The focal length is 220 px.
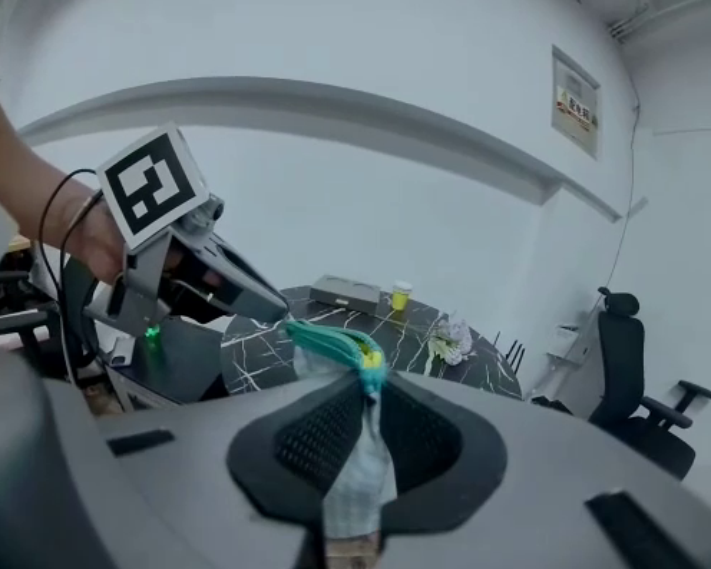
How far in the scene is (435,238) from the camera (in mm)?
919

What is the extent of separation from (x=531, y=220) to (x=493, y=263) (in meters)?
0.326

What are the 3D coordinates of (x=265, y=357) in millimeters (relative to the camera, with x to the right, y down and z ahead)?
(-188, 154, 433)

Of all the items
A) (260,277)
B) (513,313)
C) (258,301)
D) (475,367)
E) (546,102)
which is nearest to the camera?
(258,301)

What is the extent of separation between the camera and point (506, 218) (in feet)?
2.937

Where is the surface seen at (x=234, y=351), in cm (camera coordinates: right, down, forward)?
(-25.6, 14.4, 42.5)

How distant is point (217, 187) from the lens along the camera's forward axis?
2.665 ft

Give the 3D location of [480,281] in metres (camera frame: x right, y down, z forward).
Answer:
(0.638, -0.008, 0.997)

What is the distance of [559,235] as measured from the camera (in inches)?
32.84

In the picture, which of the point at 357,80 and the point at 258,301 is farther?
the point at 357,80

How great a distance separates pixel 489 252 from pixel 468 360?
65.5cm

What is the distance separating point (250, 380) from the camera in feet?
1.195

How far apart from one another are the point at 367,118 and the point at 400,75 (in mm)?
221

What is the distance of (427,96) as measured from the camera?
59.5cm

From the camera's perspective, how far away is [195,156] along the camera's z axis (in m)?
0.760

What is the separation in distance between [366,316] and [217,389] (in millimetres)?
544

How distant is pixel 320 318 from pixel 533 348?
4.299 feet

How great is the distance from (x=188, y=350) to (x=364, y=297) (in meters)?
0.672

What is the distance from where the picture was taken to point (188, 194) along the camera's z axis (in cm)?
11.6

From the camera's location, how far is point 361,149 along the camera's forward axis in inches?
31.16

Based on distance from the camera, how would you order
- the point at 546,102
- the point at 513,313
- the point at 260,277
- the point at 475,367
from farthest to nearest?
1. the point at 513,313
2. the point at 546,102
3. the point at 475,367
4. the point at 260,277

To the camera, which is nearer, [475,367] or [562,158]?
[475,367]

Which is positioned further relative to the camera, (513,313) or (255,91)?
(513,313)
